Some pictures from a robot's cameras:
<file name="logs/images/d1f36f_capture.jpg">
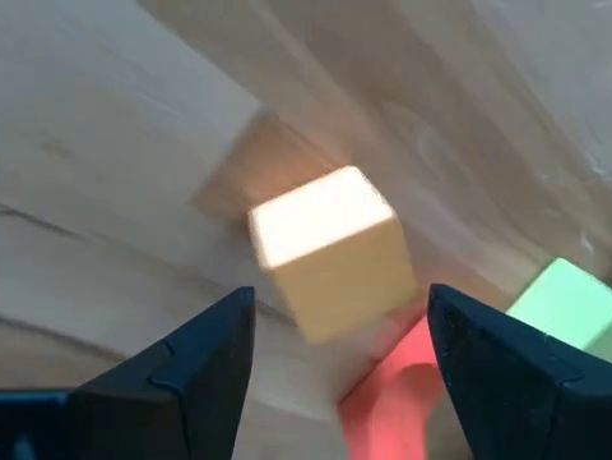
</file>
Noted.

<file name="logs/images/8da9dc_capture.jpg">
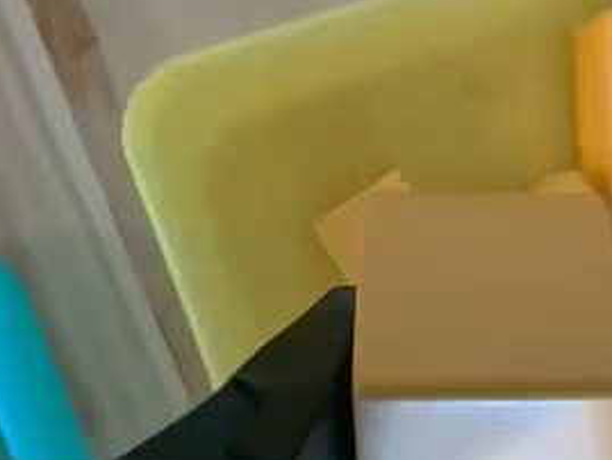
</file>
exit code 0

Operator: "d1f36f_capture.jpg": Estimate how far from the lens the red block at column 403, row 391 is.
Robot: 0.159 meters.
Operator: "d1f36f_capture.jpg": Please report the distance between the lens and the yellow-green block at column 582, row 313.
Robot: 0.144 meters.
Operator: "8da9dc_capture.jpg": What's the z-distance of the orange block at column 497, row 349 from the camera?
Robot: 0.075 meters.
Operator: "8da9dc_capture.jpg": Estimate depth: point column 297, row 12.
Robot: 0.250 meters.
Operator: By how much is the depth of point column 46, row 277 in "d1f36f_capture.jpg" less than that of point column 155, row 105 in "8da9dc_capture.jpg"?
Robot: 0.074 meters.
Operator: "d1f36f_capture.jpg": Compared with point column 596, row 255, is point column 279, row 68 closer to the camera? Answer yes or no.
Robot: Yes.
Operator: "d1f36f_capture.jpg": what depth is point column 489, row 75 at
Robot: 0.114 meters.
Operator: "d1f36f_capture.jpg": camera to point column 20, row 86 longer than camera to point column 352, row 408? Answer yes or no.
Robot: No.
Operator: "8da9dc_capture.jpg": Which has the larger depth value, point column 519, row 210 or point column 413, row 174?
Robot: Point column 413, row 174.
